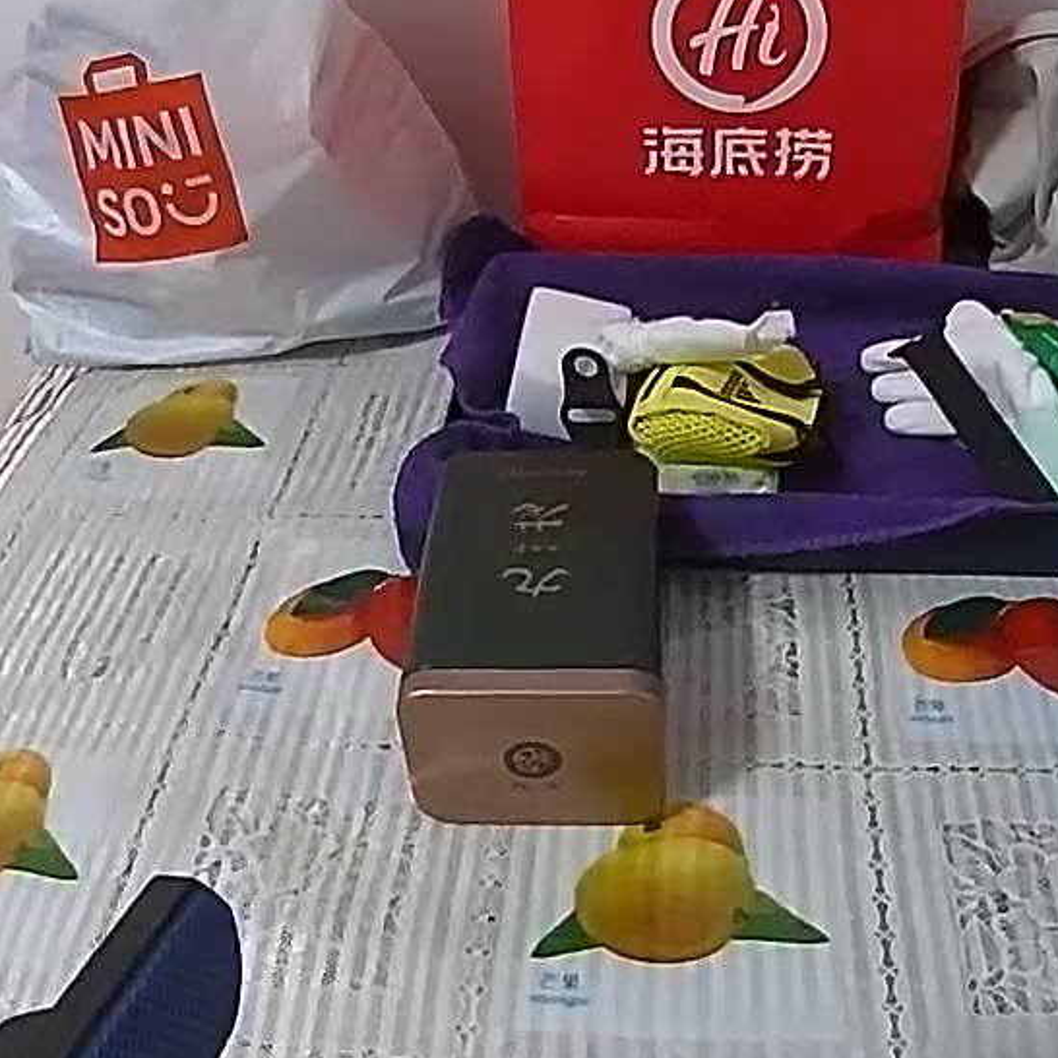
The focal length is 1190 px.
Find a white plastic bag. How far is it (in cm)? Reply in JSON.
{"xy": [171, 72], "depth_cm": 45.8}
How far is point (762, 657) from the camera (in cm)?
44.6
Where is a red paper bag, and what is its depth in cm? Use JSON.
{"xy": [743, 33], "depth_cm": 54.6}
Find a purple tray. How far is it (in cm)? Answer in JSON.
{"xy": [830, 541], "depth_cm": 45.3}
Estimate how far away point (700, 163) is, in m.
0.59
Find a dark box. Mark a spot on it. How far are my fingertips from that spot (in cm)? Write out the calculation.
Where the fingertips would meet: at (690, 873), depth ≈ 13.1 cm
Dark box: at (539, 653), depth ≈ 35.6 cm
Forward = object depth - fingertip depth = 35.6 - 13.1 = 22.5 cm
Right of the fingertips ≈ -4.6 cm
Down from the fingertips ≈ -0.7 cm
Distance = √(forward² + right² + down²) = √(22.5² + (-4.6)² + (-0.7)²) = 23.0 cm
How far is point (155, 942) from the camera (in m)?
0.09
